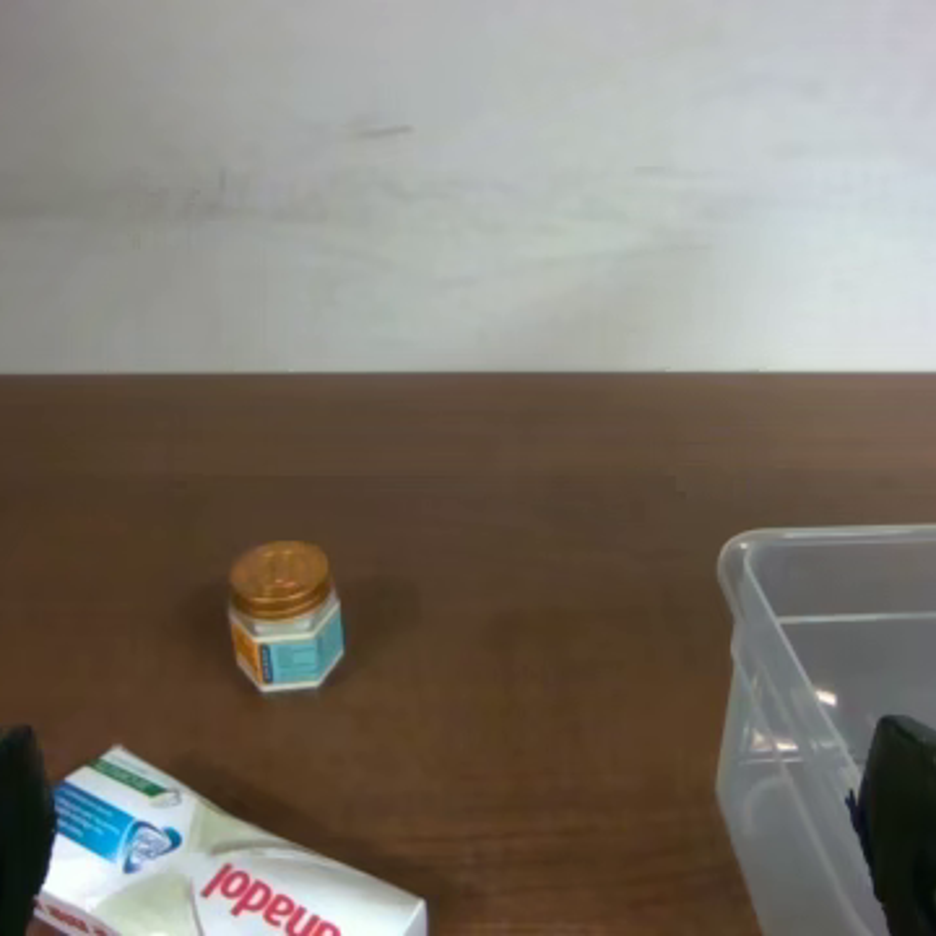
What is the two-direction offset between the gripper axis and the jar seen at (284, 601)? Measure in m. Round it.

left 0.07; down 0.12

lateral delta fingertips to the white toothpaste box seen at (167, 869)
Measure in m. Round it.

left 0.08

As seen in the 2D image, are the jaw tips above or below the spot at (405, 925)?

above

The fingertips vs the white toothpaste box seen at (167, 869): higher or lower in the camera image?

higher

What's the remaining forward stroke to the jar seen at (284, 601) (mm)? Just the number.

197

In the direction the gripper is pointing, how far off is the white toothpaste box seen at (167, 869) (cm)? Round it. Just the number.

9

